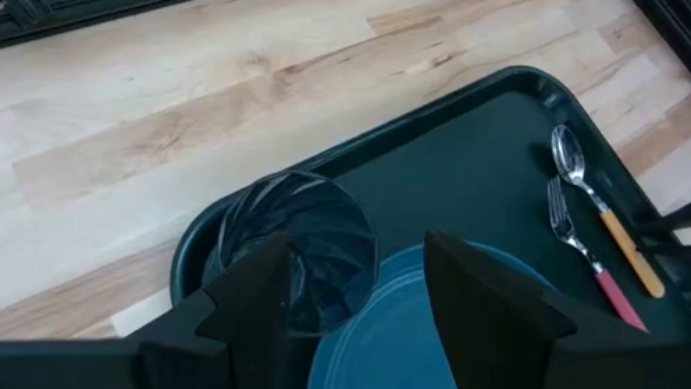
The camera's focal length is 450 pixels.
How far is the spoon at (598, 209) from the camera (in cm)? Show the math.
Actual span: about 18.5 cm
Opposite edges: (553, 133), (651, 295)
Span in the image = sqrt((651 - 553)^2 + (295 - 133)^2) = 189 px
Distance = focal length * actual span / span in the image = 450 * 18.5 / 189 = 44.0 cm
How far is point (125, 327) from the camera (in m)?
0.31
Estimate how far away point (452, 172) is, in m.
0.43
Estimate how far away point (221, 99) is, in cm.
39.0
